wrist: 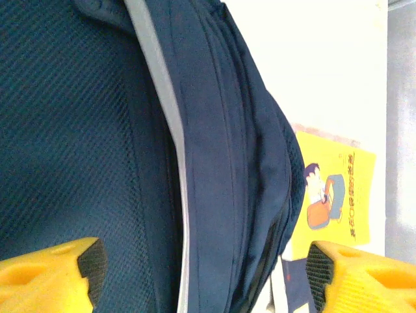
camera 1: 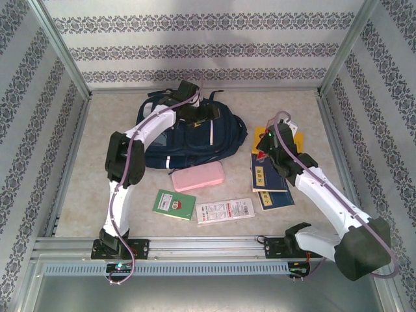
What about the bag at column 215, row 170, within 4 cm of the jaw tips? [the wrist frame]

no

